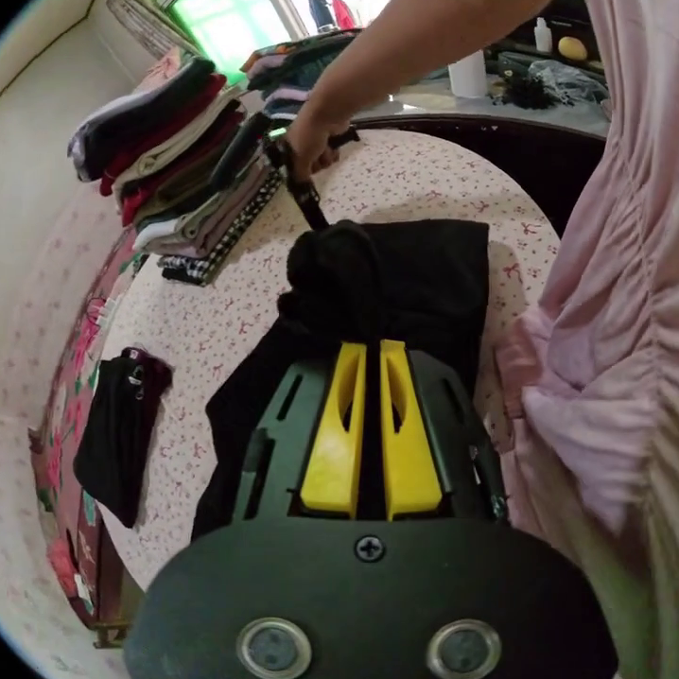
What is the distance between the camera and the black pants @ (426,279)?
Depth: 0.333 metres.

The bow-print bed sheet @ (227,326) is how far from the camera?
Around 0.514 metres.

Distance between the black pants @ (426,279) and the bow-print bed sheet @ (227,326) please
I'd say 0.389 metres.

